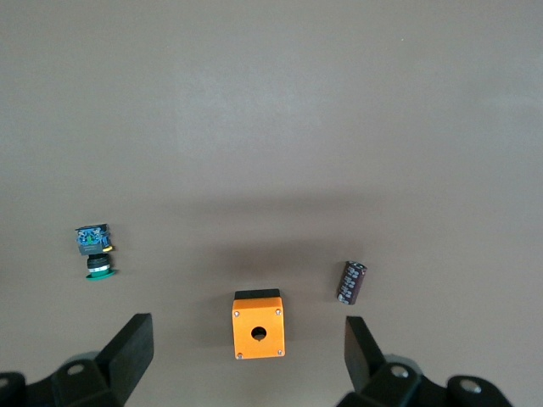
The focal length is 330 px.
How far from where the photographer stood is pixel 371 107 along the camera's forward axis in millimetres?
481

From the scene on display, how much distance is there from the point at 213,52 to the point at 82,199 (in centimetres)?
28.6

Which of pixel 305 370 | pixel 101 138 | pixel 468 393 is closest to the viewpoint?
pixel 468 393

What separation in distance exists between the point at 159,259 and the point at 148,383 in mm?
219

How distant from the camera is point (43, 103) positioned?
0.454 meters

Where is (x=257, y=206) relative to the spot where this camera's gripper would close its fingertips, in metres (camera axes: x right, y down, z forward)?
(-0.014, -0.057, 0.334)

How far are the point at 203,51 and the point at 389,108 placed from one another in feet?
0.916

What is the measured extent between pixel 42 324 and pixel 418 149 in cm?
64.4

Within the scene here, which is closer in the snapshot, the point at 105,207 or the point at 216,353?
the point at 105,207

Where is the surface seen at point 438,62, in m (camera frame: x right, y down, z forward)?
(0.240, -0.208, 0.475)

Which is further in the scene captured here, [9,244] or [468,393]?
[9,244]

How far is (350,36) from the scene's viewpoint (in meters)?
0.462

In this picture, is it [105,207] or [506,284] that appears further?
[506,284]

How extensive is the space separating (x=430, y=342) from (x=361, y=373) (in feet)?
1.729

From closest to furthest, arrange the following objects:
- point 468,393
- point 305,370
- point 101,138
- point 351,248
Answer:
point 468,393, point 101,138, point 351,248, point 305,370

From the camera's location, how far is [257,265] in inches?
20.27

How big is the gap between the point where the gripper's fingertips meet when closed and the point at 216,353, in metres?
0.426

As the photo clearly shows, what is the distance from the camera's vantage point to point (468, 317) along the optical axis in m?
0.553

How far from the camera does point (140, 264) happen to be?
50.4cm

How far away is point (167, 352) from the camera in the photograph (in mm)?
533

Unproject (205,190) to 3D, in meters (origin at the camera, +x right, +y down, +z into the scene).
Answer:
(-0.101, -0.022, 0.489)

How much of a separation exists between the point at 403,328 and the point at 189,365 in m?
0.363

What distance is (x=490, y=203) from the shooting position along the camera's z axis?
519mm

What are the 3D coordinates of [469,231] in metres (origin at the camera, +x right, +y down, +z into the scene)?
(0.316, 0.044, 0.525)

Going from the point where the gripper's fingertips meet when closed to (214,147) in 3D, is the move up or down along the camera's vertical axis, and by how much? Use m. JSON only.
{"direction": "up", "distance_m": 0.144}

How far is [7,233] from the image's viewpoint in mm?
483

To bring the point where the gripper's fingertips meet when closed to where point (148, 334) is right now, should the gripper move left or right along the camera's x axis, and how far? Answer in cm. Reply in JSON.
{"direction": "left", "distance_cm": 4.4}
